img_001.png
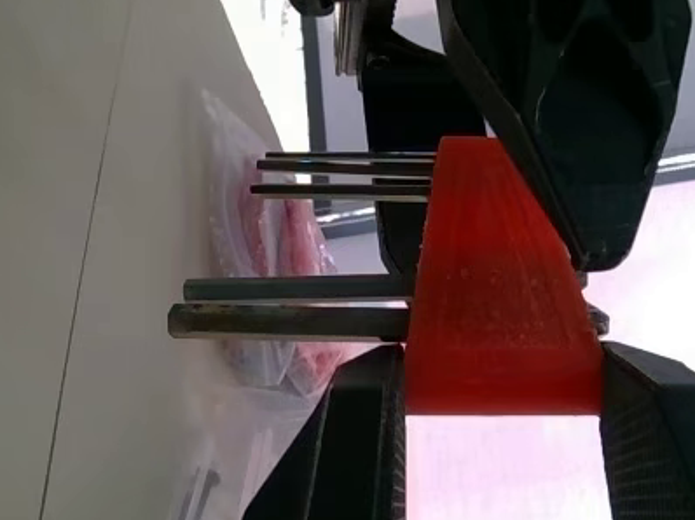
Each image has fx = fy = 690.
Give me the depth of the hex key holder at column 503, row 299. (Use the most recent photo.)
4.0 inches.
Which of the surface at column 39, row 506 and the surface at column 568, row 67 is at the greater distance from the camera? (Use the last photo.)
The surface at column 39, row 506.
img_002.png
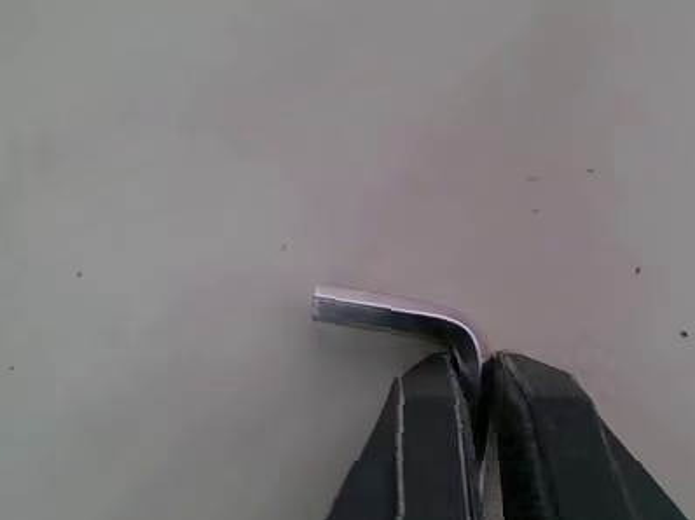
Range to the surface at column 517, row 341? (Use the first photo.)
3.7 inches.
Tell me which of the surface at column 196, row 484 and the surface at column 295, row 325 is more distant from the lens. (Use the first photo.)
The surface at column 196, row 484.
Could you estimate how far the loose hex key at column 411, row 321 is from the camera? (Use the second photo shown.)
4.1 inches.
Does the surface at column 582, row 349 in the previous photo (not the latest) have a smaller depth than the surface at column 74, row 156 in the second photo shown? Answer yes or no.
Yes.
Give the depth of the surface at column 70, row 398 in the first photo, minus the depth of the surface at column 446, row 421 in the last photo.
10.8 inches.
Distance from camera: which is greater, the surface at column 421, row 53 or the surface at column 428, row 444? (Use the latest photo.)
The surface at column 421, row 53.
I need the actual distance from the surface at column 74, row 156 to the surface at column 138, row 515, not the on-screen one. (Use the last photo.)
2.4 inches.
